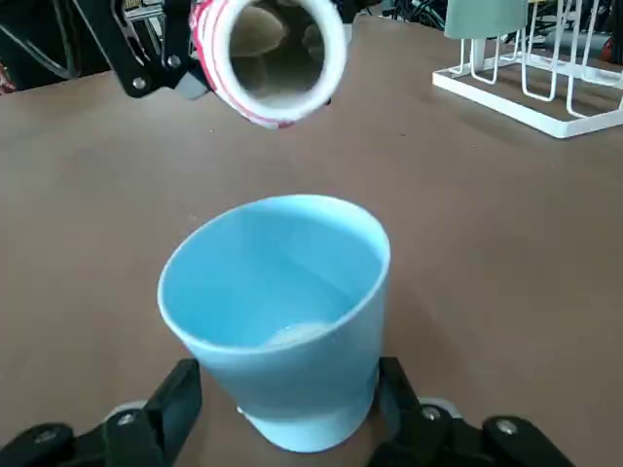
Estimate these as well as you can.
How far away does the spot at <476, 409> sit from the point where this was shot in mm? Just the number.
155
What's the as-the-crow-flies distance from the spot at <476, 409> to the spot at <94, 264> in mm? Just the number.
276
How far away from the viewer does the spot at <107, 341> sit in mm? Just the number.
221
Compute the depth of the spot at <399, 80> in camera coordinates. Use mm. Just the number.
542
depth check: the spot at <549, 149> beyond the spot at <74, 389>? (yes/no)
yes
